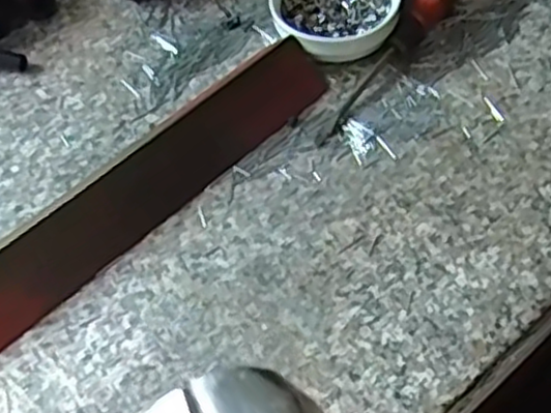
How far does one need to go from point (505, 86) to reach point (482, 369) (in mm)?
162

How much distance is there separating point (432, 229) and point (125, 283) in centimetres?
14.5

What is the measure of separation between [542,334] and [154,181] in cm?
19.4

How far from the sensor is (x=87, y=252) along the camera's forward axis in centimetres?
36.1

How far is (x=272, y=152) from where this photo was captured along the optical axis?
389 millimetres

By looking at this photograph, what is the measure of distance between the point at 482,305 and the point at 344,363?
2.58 inches

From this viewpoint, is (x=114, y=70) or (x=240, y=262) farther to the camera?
(x=114, y=70)

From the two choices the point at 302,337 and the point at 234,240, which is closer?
the point at 302,337

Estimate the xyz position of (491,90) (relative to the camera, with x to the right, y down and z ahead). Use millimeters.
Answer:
(116, -62, 396)

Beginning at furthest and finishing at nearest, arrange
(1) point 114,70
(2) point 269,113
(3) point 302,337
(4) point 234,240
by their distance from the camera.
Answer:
(1) point 114,70, (2) point 269,113, (4) point 234,240, (3) point 302,337

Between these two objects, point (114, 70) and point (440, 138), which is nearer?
point (440, 138)

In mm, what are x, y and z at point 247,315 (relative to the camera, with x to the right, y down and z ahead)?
(-12, 48, 339)

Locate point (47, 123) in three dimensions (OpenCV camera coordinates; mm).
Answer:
(-124, -45, 420)

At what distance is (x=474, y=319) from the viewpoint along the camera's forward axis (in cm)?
32.4

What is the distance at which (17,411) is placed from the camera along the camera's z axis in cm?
32.7

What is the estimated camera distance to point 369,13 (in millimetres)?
412

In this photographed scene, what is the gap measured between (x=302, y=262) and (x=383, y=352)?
2.25 inches

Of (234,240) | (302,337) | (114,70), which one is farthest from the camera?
(114,70)

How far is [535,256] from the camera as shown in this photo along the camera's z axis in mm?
337

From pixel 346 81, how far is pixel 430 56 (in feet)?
0.16

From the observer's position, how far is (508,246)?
0.34 meters

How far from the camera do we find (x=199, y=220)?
1.217ft

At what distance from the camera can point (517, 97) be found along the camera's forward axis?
0.39 metres
